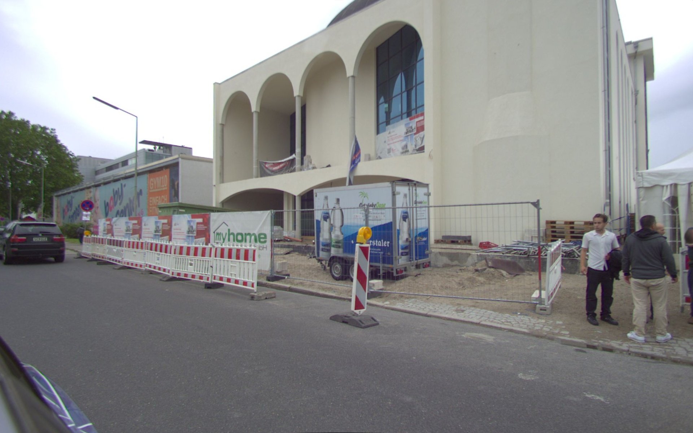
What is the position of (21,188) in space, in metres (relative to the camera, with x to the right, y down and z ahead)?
(-56.92, -4.63, 64.10)

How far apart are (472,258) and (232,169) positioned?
20667mm

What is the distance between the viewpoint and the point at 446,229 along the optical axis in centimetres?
1502

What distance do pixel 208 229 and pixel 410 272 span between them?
7299 mm

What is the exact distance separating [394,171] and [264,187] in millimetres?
9764

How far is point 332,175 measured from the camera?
1875cm

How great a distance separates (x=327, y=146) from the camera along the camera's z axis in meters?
21.4

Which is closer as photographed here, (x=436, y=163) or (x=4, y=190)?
(x=436, y=163)

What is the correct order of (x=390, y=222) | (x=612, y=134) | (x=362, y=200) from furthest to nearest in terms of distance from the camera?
(x=612, y=134)
(x=362, y=200)
(x=390, y=222)

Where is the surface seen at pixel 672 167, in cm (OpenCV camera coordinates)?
(809, -113, 879)

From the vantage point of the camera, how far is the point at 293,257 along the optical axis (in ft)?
53.1

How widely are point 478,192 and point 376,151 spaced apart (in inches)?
274

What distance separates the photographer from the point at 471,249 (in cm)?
1279

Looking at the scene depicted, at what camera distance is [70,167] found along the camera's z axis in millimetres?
71157

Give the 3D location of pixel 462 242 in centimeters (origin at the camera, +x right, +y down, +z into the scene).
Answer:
(457, 99, 1355)

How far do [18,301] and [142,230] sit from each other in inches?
417

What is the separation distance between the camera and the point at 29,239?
1363 cm

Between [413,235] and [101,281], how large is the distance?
8.72 meters

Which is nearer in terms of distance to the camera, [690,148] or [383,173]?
[690,148]

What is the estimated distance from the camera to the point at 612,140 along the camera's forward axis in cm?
1462

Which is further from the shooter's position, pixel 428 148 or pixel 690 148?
pixel 428 148

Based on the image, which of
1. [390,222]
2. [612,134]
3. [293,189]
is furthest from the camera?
[293,189]

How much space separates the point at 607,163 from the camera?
12.1 meters
